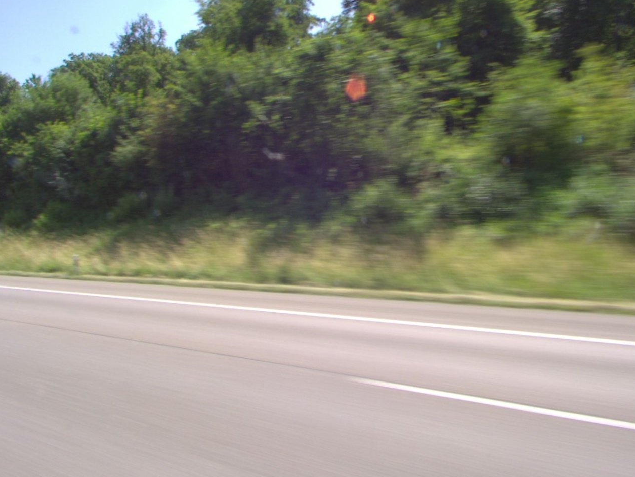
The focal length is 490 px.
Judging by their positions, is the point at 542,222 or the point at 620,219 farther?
the point at 542,222

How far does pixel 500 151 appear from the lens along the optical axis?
21.0m

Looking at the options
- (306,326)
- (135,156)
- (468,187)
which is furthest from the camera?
(135,156)

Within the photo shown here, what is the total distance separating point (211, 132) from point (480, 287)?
20428 millimetres

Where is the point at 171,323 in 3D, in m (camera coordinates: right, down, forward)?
(-2.66, 1.50, 9.04)

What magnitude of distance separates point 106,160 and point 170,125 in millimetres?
6174

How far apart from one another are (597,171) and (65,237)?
92.0 ft

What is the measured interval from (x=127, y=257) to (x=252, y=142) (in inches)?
353

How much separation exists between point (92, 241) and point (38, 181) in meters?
12.3

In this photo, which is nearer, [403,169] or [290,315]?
[290,315]

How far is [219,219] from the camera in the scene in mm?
24283

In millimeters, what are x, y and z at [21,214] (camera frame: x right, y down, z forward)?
(-21716, -1718, 36340)

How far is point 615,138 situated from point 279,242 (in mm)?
13824

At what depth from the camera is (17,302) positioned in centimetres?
1244

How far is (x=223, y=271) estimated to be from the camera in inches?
772

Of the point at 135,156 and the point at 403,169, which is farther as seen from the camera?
the point at 135,156

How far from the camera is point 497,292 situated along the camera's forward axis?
13.8m

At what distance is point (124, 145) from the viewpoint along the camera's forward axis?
3246 centimetres

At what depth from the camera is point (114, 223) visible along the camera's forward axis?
30730 mm

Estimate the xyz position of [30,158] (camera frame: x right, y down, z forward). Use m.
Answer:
(-21.38, -5.73, 36.83)

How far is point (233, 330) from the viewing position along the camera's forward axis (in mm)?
8499

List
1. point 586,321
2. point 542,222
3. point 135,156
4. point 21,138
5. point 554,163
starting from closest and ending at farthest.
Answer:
point 586,321 → point 542,222 → point 554,163 → point 135,156 → point 21,138

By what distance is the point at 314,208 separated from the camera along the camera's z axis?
76.0 feet
